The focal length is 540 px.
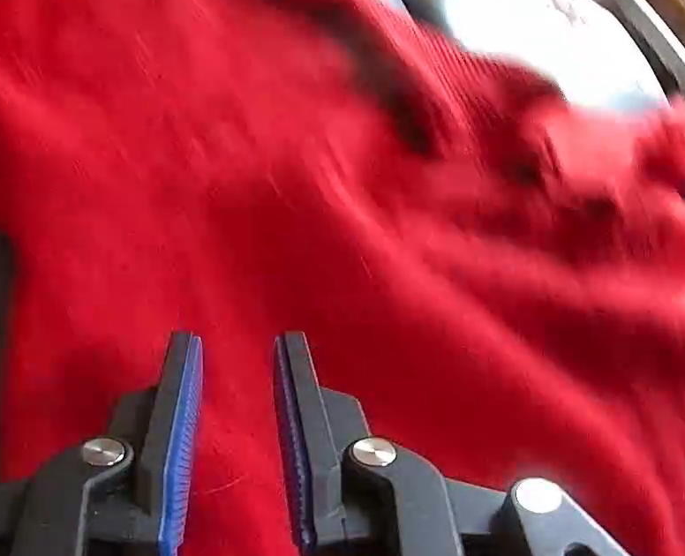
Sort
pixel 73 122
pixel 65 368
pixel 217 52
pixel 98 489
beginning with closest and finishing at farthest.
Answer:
pixel 98 489
pixel 65 368
pixel 73 122
pixel 217 52

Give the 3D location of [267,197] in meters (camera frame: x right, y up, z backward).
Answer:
(-0.029, 0.031, -0.206)

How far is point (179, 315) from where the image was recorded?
17.6 centimetres

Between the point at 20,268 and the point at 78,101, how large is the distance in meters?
0.082

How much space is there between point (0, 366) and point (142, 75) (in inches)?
5.64

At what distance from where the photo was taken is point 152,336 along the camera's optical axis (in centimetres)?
16.7

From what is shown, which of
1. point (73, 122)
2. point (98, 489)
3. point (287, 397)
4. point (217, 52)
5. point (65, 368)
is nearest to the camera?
point (98, 489)

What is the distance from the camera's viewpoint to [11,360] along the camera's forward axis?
149 mm

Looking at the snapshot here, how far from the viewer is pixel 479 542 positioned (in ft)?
0.251

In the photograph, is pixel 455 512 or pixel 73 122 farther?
pixel 73 122

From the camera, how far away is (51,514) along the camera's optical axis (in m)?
0.063

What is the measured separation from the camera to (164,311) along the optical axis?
0.174m

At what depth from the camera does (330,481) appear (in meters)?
0.082

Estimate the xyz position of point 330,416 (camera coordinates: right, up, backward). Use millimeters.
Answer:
(-2, -25, -98)

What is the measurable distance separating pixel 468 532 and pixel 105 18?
0.263 m

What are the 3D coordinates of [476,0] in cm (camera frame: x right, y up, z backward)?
(20.8, 38.4, -69.5)

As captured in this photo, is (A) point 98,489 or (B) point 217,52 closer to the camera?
(A) point 98,489

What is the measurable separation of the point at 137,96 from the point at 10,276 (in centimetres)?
9.9

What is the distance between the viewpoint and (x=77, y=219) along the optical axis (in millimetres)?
174

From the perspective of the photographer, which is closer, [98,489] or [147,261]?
[98,489]

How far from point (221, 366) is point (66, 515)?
0.365ft

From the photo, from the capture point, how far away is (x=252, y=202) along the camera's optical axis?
0.204 metres

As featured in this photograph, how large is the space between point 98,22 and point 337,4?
14.3cm
